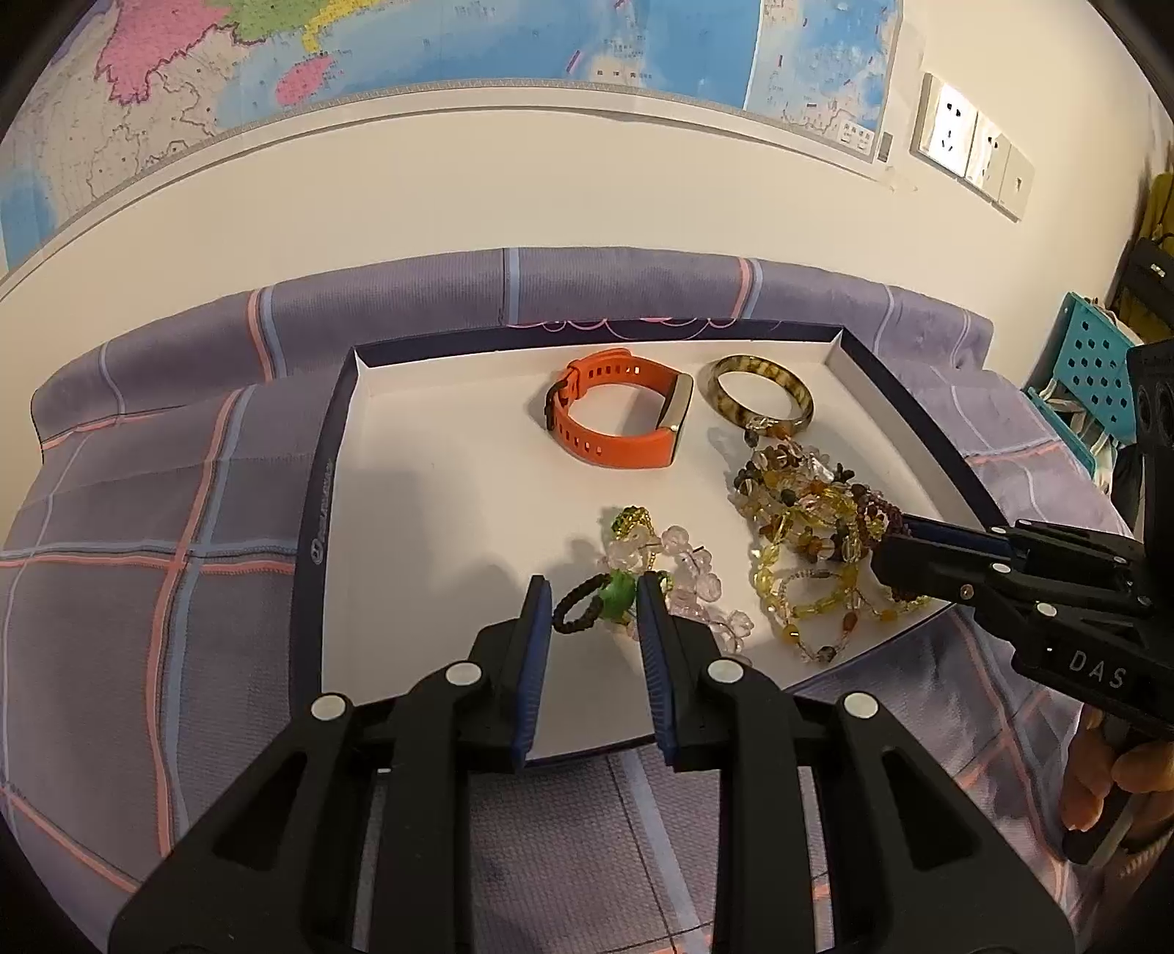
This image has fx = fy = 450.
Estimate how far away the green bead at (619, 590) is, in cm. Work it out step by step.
Physical size ≈ 1.7 cm
Opposite edges: (605, 619), (629, 573)
Size in the image = √((629 − 605)² + (619 − 573)²) = 52 px
Distance = focal length × physical size / size in the image = 450 × 1.7 / 52 = 14.7 cm
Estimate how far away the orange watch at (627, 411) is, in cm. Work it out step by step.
Physical size ≈ 5.9 cm
Opposite edges: (550, 389), (682, 427)
Size in the image = √((682 − 550)² + (427 − 389)²) = 137 px
Distance = focal length × physical size / size in the image = 450 × 5.9 / 137 = 19.4 cm
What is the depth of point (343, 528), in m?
0.148
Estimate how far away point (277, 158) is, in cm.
17.0
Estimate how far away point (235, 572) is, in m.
0.135
